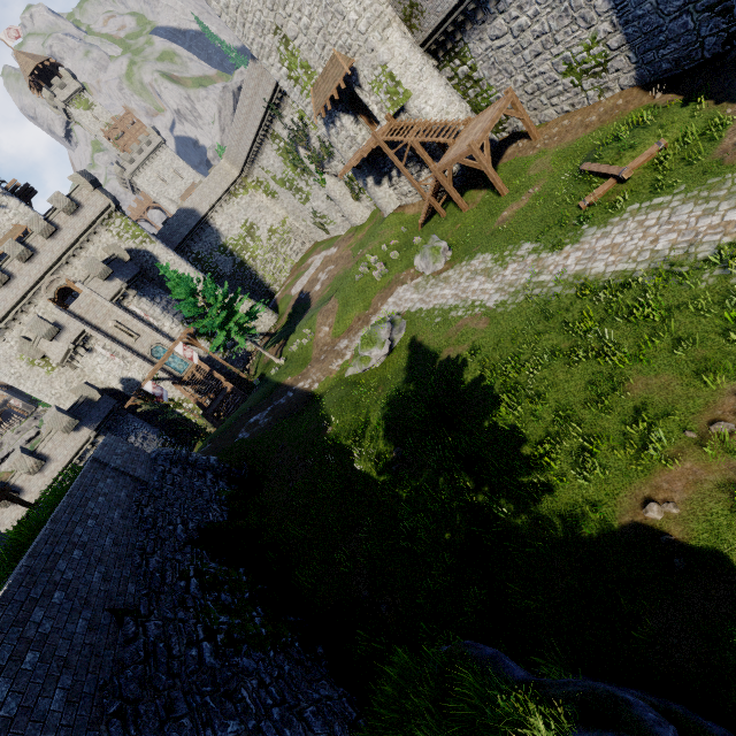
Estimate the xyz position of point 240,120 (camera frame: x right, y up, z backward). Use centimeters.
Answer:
(-1338, 2610, -3875)

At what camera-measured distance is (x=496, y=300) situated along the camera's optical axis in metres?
14.9

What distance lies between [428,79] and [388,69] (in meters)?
2.43

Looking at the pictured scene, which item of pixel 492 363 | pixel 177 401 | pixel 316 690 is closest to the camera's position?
pixel 316 690

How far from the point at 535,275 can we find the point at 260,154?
41094 mm

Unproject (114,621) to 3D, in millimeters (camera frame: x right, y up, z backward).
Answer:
(-4977, -4977, -7223)

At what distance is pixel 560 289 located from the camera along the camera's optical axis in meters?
12.6

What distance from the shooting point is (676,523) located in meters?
6.70

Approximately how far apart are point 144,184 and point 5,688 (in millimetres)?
89893

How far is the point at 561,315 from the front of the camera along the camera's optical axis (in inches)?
464

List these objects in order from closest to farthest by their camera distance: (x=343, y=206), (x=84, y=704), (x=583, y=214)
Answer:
(x=84, y=704) → (x=583, y=214) → (x=343, y=206)

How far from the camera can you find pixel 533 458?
930cm

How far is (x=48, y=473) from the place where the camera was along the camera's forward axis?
30672mm

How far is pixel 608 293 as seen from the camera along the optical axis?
35.9 feet

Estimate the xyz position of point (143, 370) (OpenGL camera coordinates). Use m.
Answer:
(-22.60, -0.29, -37.00)

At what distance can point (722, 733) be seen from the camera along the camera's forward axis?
485 centimetres

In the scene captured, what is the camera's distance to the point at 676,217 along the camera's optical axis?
35.4ft

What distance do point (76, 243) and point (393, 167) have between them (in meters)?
31.7

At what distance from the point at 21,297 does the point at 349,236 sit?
32179 mm

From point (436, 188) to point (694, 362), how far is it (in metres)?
19.7

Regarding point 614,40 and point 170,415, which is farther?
point 170,415

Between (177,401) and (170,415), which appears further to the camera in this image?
(177,401)

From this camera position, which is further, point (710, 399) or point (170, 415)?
point (170, 415)
